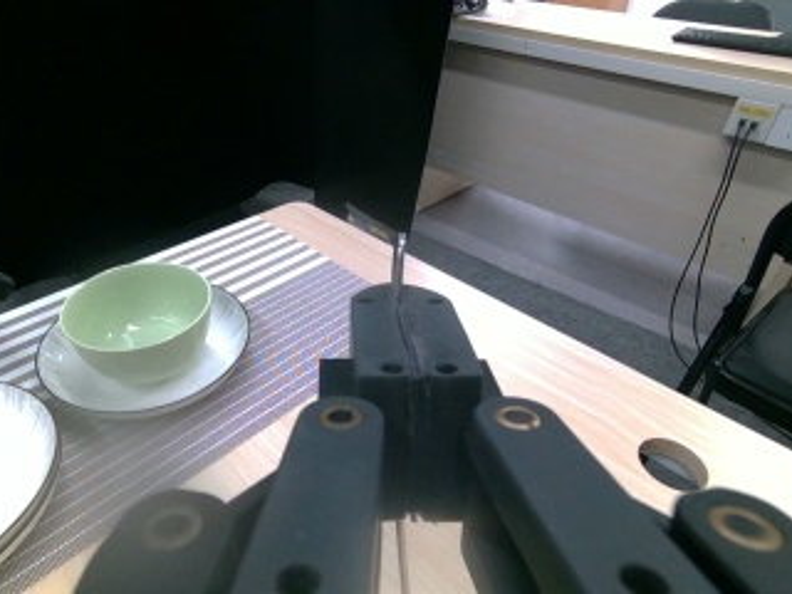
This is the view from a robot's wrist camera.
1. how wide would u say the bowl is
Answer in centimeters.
12.1
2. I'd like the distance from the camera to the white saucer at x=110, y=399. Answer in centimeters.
44.8
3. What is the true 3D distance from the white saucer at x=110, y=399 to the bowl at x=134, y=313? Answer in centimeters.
8.8
